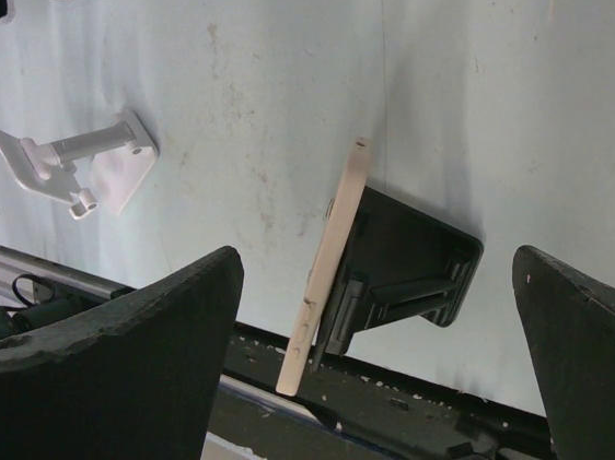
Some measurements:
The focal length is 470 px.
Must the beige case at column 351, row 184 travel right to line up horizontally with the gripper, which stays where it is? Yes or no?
Yes
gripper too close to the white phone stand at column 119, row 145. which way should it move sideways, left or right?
Right
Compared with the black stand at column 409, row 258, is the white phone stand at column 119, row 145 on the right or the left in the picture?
Left
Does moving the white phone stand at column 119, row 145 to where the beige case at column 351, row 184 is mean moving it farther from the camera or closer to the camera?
Closer
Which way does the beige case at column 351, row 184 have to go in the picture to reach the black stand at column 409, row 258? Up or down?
Down
